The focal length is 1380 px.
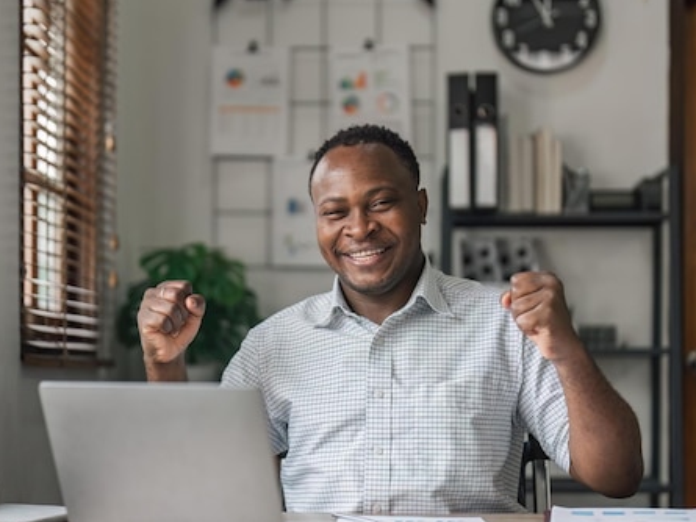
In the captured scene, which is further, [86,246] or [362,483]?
[86,246]

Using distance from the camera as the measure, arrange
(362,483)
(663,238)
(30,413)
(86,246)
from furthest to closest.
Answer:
(663,238) > (86,246) > (30,413) > (362,483)

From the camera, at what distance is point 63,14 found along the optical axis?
120 inches

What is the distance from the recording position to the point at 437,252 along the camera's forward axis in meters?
4.14

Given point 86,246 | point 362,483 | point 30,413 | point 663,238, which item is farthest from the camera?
point 663,238

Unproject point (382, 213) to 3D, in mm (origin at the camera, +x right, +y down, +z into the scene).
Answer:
(58, -81, 2333)

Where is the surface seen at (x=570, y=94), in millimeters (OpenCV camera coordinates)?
(673, -505, 4212)

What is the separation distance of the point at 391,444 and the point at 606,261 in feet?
6.91

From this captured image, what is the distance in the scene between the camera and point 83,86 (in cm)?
329

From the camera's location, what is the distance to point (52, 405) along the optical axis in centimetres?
157

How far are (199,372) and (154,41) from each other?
1107 millimetres

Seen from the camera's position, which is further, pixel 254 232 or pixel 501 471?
pixel 254 232

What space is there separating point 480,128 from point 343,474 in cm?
183

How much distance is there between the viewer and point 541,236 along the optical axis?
419 cm

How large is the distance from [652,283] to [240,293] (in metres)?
1.30

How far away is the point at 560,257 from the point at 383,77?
2.50 ft

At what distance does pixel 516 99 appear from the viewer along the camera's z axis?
13.8 ft

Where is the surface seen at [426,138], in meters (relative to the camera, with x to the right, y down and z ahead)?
(0.24, -0.37, 4.20)

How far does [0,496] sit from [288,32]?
2.07 meters

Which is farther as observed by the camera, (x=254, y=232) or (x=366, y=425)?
(x=254, y=232)

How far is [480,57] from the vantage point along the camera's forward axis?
4.20m

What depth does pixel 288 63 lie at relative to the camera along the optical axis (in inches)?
165

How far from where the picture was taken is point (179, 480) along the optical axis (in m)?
1.54
